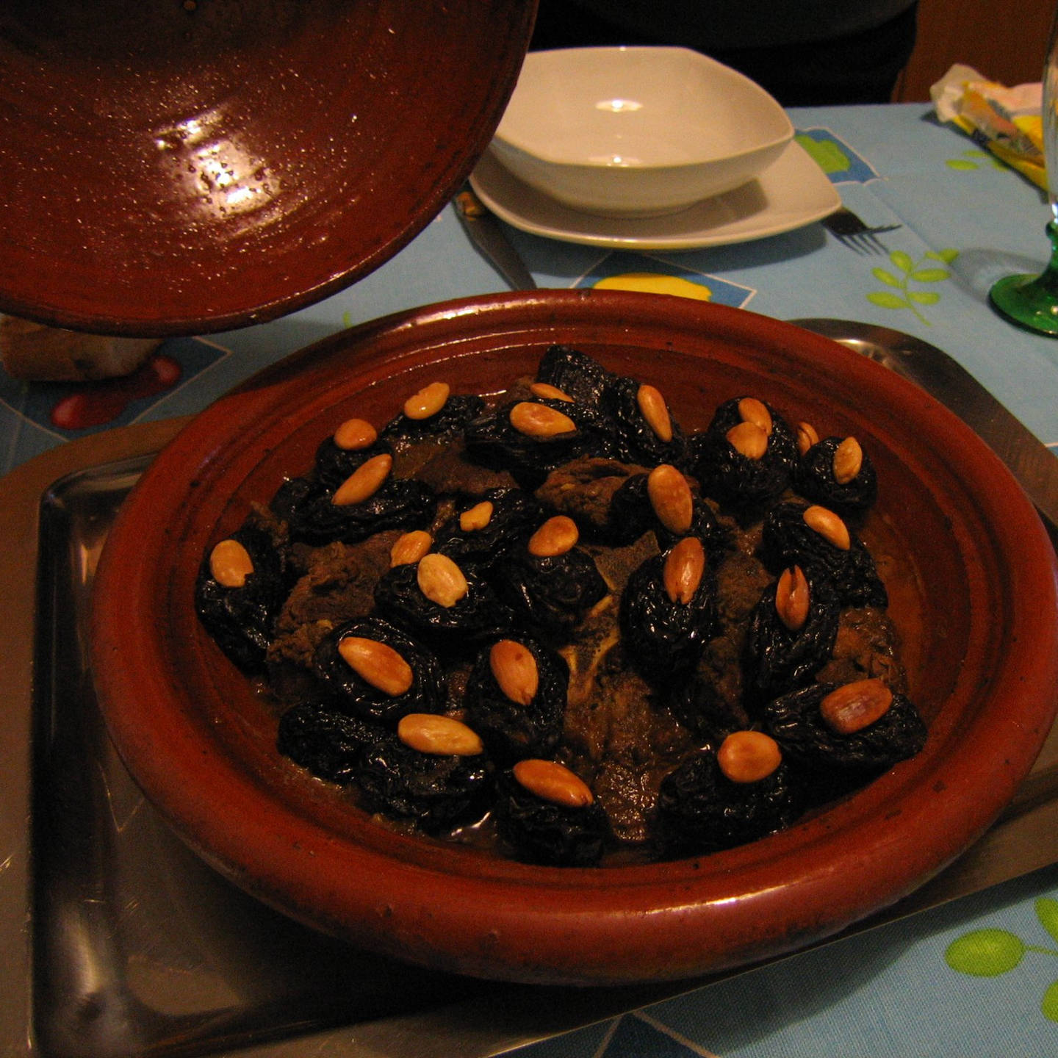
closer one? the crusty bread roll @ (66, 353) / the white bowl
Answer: the crusty bread roll
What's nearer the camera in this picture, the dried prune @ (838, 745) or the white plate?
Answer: the dried prune
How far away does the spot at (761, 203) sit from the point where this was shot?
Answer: 0.598 metres
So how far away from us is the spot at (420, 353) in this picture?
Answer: 0.403 metres
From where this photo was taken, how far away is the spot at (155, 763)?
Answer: 0.282 metres
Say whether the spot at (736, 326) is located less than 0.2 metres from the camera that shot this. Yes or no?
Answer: no
